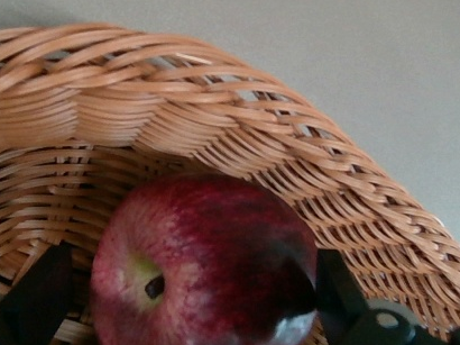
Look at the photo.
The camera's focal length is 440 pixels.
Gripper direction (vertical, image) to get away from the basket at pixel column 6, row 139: down.
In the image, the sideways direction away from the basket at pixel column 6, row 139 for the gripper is right.
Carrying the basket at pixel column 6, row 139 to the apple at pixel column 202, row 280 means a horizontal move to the right in the frame.
